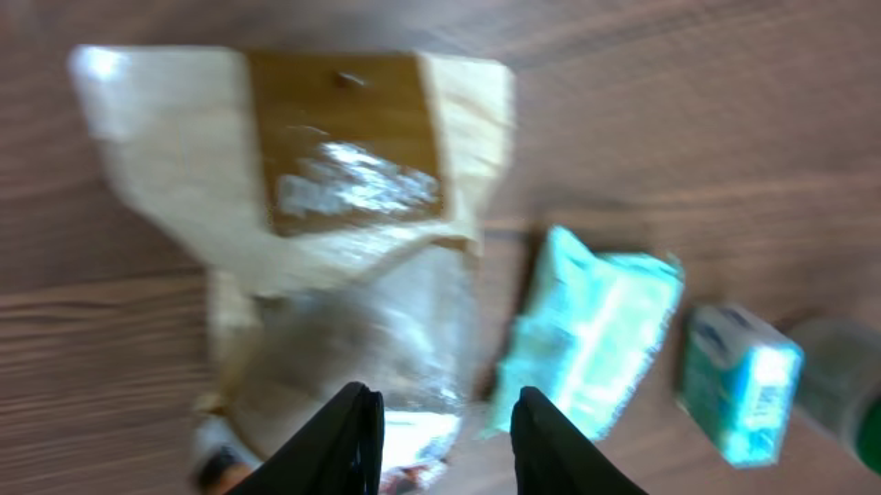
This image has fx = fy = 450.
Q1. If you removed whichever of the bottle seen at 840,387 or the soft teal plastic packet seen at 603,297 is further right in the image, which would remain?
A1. The soft teal plastic packet.

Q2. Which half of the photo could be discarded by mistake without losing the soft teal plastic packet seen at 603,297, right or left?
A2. Left.

